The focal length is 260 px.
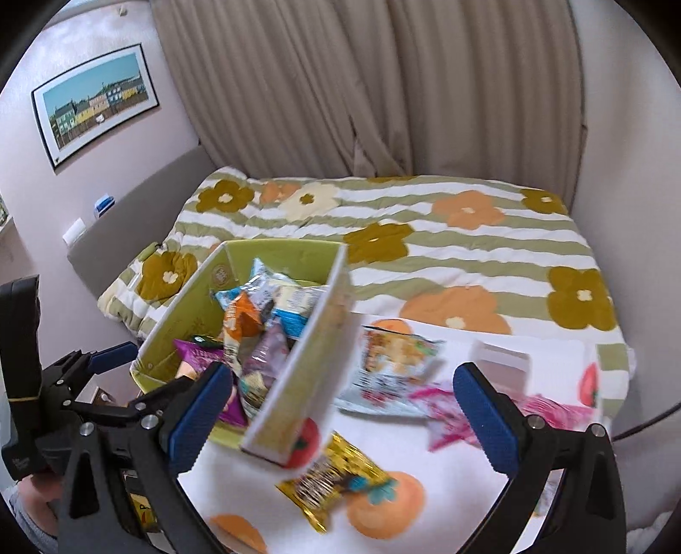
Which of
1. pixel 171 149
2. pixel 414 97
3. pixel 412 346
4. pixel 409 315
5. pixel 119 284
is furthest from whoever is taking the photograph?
pixel 171 149

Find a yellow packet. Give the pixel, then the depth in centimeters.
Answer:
(335, 482), 20.7 centimeters

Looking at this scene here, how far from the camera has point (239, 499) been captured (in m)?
0.232

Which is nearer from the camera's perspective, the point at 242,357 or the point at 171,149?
the point at 242,357

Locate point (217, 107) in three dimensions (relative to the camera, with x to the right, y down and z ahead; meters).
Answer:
(-0.711, -0.999, 1.174)

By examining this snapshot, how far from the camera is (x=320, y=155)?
51.05 inches

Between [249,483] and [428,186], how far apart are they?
3.594 feet

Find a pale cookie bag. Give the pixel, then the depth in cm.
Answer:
(391, 363), 27.4 cm

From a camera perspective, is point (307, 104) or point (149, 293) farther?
point (307, 104)

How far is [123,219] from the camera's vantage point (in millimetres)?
914

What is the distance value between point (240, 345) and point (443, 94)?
4.097 ft

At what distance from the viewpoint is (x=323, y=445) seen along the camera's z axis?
0.275 metres

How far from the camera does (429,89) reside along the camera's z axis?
91.2 centimetres

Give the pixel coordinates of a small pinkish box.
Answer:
(502,363)

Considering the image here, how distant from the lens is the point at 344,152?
1191 millimetres

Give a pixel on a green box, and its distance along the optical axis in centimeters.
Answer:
(192,298), 39.8 centimeters

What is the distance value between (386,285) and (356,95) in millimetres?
870

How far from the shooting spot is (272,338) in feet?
0.978

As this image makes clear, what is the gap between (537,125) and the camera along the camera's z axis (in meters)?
0.802

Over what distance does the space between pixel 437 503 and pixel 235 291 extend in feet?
1.343

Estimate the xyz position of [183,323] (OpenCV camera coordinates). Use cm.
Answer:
(-26.5, 7.5, 38.0)
